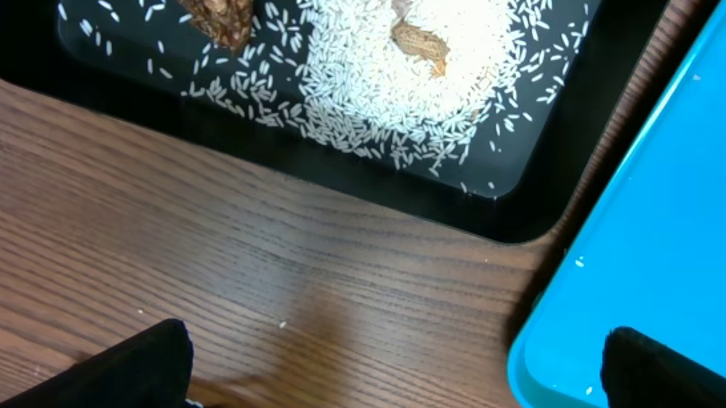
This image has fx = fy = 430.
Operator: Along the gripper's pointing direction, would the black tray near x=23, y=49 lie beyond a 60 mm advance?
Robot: Yes
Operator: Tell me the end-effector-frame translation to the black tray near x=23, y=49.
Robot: Left 16.7 cm, up 4.5 cm, forward 12.7 cm
